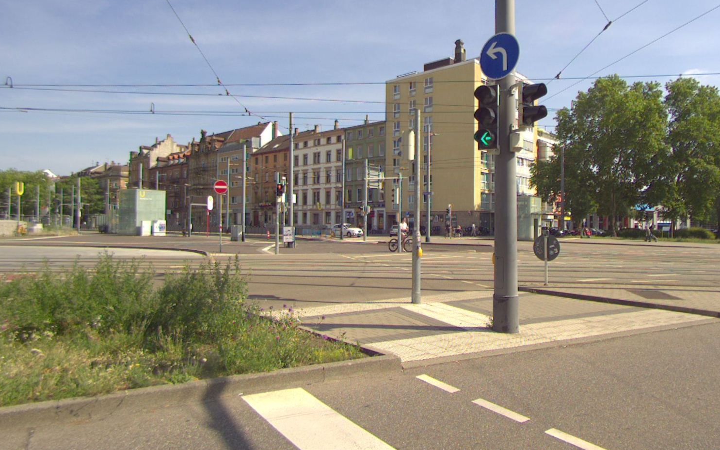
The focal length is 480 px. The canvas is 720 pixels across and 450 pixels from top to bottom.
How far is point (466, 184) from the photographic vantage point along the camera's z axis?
209 feet

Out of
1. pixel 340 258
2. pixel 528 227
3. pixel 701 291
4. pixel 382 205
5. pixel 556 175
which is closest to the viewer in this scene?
pixel 701 291

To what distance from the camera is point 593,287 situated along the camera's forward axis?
9819 mm

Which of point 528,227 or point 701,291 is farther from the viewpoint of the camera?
point 528,227

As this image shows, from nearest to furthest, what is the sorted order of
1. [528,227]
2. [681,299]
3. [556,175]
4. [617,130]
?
1. [681,299]
2. [528,227]
3. [617,130]
4. [556,175]

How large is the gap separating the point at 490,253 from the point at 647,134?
55610 mm

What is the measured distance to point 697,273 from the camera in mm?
13766

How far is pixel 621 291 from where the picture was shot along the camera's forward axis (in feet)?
30.3

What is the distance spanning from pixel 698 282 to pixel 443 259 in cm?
825

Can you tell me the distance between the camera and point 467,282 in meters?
11.7

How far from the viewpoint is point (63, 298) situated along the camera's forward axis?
20.7 feet

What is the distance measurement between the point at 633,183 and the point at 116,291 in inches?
2884

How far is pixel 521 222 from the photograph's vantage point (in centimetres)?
4652

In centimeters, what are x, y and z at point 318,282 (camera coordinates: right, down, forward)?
(-99, 131, 1144)

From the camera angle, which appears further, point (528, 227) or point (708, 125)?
point (708, 125)

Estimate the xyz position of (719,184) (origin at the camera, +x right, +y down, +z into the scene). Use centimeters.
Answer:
(4496, -480, 5802)

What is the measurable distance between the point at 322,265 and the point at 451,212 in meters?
51.9

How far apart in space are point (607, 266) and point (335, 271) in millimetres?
9229

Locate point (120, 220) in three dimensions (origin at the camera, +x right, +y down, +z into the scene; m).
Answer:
(-22.66, -0.40, 46.18)

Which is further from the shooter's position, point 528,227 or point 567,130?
point 567,130

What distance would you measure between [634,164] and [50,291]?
6229 centimetres

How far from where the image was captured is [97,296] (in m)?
6.13

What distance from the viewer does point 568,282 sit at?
10571mm
